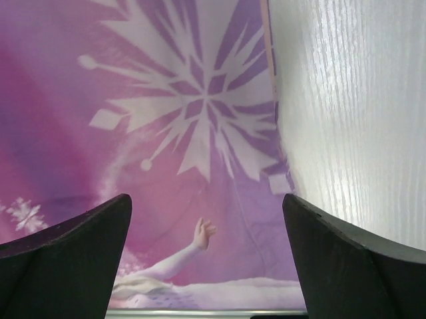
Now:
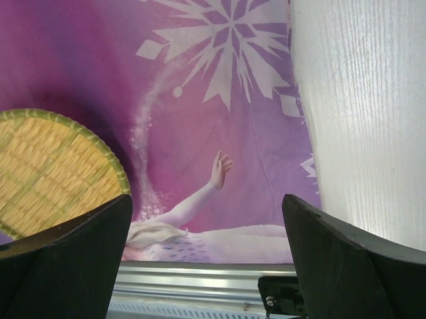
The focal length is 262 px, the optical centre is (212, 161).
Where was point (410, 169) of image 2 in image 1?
[408, 233]
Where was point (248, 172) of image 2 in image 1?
[235, 237]
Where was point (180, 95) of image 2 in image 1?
[149, 168]
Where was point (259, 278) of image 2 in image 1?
[251, 316]
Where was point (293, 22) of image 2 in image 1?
[281, 94]
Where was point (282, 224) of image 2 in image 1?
[273, 277]
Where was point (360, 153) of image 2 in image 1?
[356, 220]
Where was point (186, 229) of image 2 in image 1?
[171, 283]
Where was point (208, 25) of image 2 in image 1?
[177, 96]
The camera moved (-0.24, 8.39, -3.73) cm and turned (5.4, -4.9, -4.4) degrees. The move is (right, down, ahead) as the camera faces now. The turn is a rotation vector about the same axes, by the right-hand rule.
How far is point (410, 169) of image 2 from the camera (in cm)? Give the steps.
In image 1: (408, 233)
Lens distortion: small
Without the rotation = (408, 233) rotated by (-5.4, 4.9, 4.4) degrees = (446, 284)
Disparity in y = 284 - 169 = 115 px
Pixels from centre = 284 - 161 = 123 px
Depth = (focal length * move down - pixels from centre * move ahead) / disparity = (262 * 8.39 - 123 * (-3.73)) / 115 = (2198.18 - (-458.79)) / 115 = 2656.97 / 115 = 23.1 cm
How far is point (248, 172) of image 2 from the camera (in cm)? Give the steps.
In image 1: (235, 237)
Lens distortion: small
Without the rotation = (235, 237) rotated by (-5.4, 4.9, 4.4) degrees = (252, 268)
Disparity in y = 268 - 172 = 96 px
Pixels from centre = 268 - 161 = 107 px
Depth = (focal length * move down - pixels from centre * move ahead) / disparity = (262 * 8.39 - 107 * (-3.73)) / 96 = (2198.18 - (-399.11)) / 96 = 2597.29 / 96 = 27.1 cm
